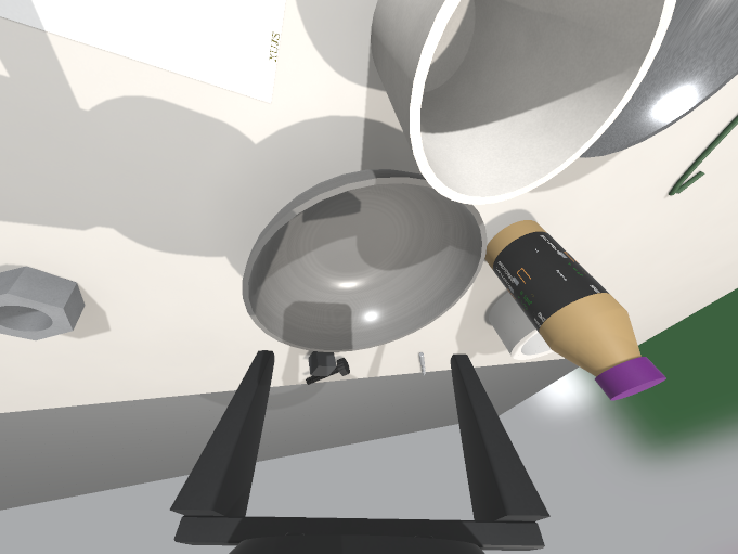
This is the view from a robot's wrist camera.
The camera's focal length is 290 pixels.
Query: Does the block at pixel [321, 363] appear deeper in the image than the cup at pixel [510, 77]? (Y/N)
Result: Y.
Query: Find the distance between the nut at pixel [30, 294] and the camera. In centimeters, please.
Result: 15.4
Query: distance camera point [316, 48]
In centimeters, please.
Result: 12.5
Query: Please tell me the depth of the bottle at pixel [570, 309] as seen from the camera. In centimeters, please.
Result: 18.8
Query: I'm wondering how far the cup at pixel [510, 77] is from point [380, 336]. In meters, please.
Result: 0.177
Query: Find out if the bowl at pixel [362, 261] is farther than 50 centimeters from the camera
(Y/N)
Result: N.
